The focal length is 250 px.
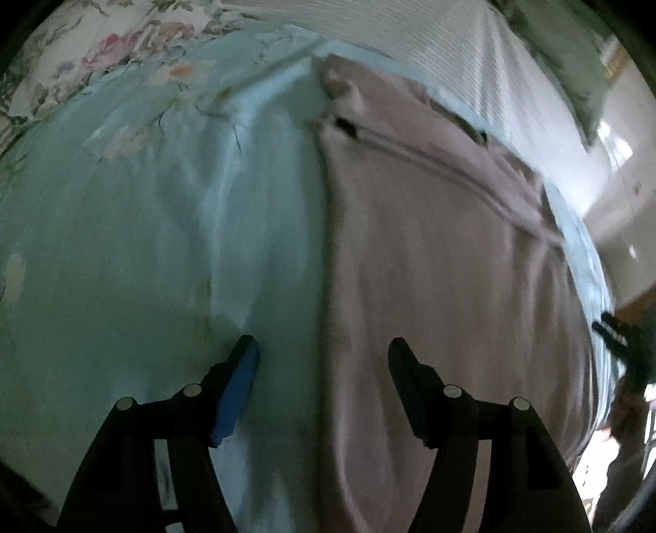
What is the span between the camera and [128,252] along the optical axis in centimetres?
12.0

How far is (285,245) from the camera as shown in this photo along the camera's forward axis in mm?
158

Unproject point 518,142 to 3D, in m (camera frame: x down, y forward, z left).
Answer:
(-0.340, 0.433, -0.497)

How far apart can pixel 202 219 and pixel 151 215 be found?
38mm

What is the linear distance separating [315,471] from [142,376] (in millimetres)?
102

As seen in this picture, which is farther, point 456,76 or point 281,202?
point 456,76

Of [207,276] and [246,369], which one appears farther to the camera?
[207,276]

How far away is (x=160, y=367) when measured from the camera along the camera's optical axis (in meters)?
0.10

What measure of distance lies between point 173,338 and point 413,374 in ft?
0.38

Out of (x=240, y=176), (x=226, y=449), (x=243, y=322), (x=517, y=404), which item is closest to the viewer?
(x=517, y=404)

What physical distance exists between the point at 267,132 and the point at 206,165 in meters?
0.07

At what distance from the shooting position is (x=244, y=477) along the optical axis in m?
0.09

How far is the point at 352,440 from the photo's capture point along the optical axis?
4.51 inches

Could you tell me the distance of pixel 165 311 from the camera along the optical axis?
0.12 metres

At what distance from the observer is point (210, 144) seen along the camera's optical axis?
0.581ft

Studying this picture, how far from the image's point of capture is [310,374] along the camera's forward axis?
0.420 feet

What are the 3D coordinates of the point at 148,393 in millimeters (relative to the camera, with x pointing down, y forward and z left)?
(60, 94, 88)

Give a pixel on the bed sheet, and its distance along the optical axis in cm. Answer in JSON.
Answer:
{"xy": [144, 246], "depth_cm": 12.6}

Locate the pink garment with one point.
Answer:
(431, 246)
